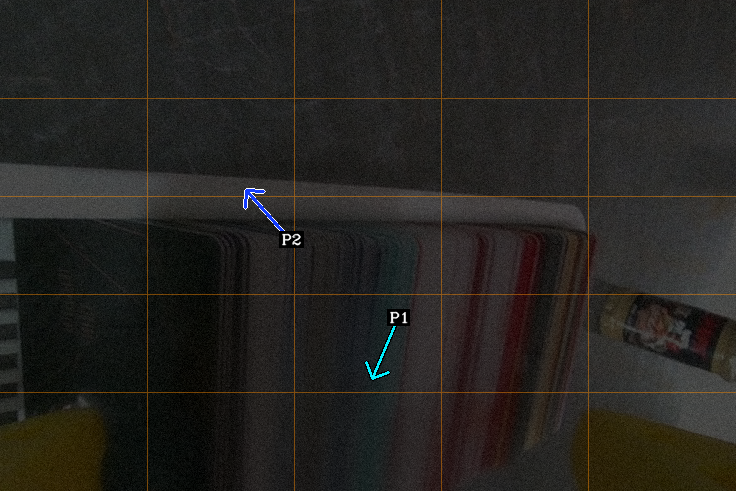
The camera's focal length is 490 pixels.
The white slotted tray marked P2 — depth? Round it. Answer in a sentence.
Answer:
That's 10 cm.
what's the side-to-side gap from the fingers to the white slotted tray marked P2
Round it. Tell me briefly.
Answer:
Something like 2 cm to the left.
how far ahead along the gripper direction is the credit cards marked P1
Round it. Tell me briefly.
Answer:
Something like 3 cm.
